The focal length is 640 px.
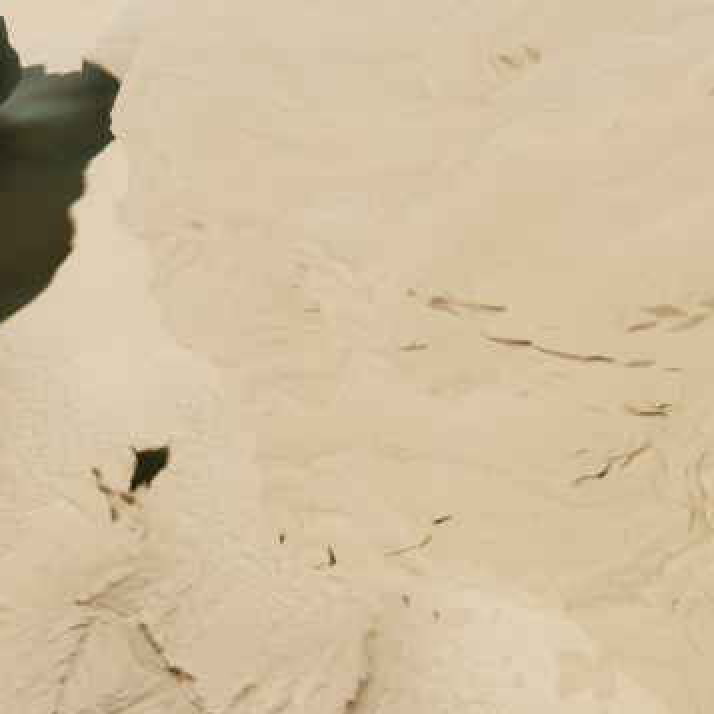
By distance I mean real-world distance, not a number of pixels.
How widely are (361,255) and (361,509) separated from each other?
22.2ft

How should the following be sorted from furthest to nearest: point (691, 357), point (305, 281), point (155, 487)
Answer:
point (155, 487), point (305, 281), point (691, 357)

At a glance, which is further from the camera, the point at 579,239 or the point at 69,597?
the point at 69,597

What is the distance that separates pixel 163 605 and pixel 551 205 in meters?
13.5

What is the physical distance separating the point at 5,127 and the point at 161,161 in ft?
76.9

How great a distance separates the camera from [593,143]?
474 inches

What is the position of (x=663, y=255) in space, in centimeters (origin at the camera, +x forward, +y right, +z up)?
(1025, 522, 175)

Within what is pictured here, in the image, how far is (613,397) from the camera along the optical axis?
42.2ft

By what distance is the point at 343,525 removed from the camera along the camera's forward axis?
16.6 meters

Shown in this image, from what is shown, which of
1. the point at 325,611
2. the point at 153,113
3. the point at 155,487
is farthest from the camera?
the point at 153,113

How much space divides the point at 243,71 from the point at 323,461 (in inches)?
508

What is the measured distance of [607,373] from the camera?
12799 mm

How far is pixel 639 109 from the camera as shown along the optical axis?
1116 cm

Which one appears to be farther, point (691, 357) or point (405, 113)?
point (405, 113)

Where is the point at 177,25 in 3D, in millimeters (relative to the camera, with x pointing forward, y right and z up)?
(22360, -6096, 11539)

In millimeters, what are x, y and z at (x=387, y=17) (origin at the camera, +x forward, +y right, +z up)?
(19324, 994, 10613)

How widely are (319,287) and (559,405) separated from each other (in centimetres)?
724

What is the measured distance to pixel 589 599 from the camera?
13359mm

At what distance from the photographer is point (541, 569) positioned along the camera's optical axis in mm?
14236

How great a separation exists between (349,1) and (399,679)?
64.8 feet

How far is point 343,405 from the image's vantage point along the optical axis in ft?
59.9

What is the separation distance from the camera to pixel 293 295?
20153 millimetres

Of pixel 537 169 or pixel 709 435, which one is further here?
pixel 537 169
